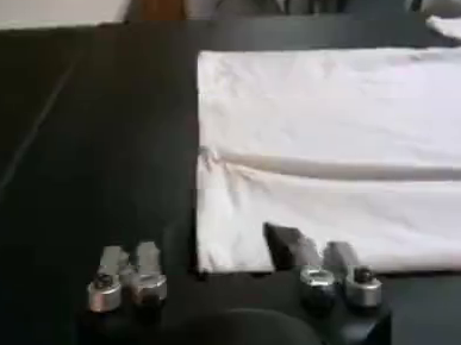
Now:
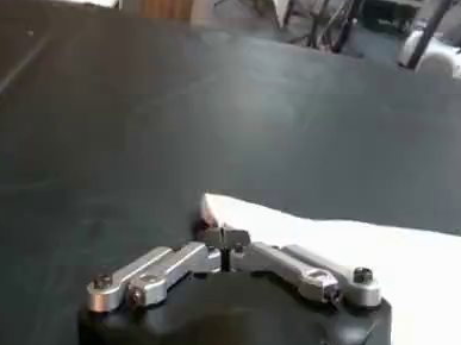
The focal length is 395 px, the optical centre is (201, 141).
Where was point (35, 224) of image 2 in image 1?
[104, 146]
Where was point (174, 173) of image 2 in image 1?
[177, 113]
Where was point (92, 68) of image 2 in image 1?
[119, 69]
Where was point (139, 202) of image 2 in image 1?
[159, 129]
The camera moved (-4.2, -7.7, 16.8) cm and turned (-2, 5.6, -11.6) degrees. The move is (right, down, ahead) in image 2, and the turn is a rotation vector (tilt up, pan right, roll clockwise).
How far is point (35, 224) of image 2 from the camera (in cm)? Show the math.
In image 1: (104, 146)
Lens distortion: small
With the camera's turn undone = (104, 146) rotated by (2, -5.6, 11.6) degrees = (64, 108)
Parallax in y = 108 − 224 = -116 px
Pixels from centre = 108 − 141 = -33 px
Depth = (focal length × move down − pixels from centre × move ahead) ÷ parallax = (395 × (-7.7) − (-33) × 16.8) ÷ (-116) = (-3041.5 − (-554.4)) ÷ (-116) = -2487.1 ÷ (-116) = 21.4 cm
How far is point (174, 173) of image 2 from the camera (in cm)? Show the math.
In image 1: (177, 113)
Lens distortion: small
With the camera's turn undone = (177, 113) rotated by (2, -5.6, 11.6) degrees = (146, 91)
Parallax in y = 91 − 173 = -82 px
Pixels from centre = 91 − 141 = -50 px
Depth = (focal length × move down − pixels from centre × move ahead) ÷ parallax = (395 × (-7.7) − (-50) × 16.8) ÷ (-82) = (-3041.5 − (-840)) ÷ (-82) = -2201.5 ÷ (-82) = 26.8 cm
